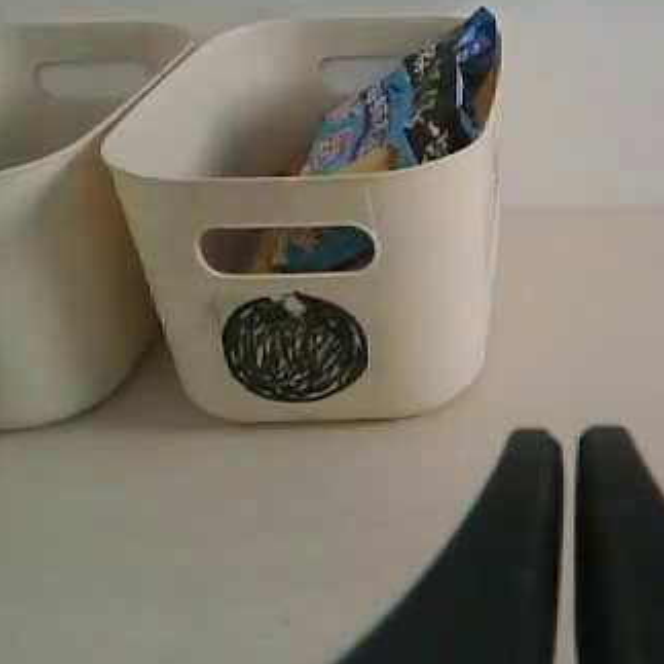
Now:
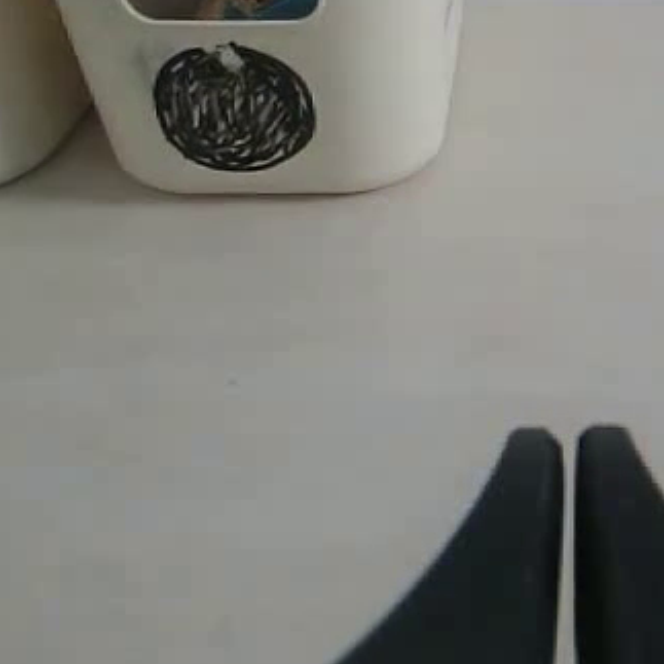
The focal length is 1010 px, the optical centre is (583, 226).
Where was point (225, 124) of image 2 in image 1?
[285, 361]
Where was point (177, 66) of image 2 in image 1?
[246, 313]
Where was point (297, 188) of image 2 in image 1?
[349, 414]
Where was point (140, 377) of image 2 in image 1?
[205, 617]
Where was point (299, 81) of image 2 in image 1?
[354, 322]
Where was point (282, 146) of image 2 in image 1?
[337, 379]
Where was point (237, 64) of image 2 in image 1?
[299, 310]
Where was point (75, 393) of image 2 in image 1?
[145, 635]
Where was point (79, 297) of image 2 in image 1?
[148, 532]
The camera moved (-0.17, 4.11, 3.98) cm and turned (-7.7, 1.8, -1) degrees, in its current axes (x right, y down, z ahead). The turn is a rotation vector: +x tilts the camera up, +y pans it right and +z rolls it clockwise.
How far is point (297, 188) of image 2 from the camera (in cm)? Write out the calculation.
Match in image 1: (349, 414)
Lens distortion: small
With the camera's turn undone = (349, 414) rotated by (7.7, -1.8, 1) degrees = (317, 273)
Parallax in y = 273 - 188 = 85 px
Pixels from centre = 273 - 226 = 47 px
Depth = (focal length * move down - pixels from centre * move ahead) / parallax = (1010 * 4.11 - 47 * 3.98) / 85 = (4151.1 - 187.06) / 85 = 3964.04 / 85 = 46.6 cm
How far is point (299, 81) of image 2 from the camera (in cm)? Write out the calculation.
Match in image 1: (354, 322)
Lens distortion: small
With the camera's turn undone = (354, 322) rotated by (7.7, -1.8, 1) degrees = (321, 182)
Parallax in y = 182 - 81 = 101 px
Pixels from centre = 182 - 226 = -44 px
Depth = (focal length * move down - pixels from centre * move ahead) / parallax = (1010 * 4.11 - (-44) * 3.98) / 101 = (4151.1 - (-175.12)) / 101 = 4326.22 / 101 = 42.8 cm
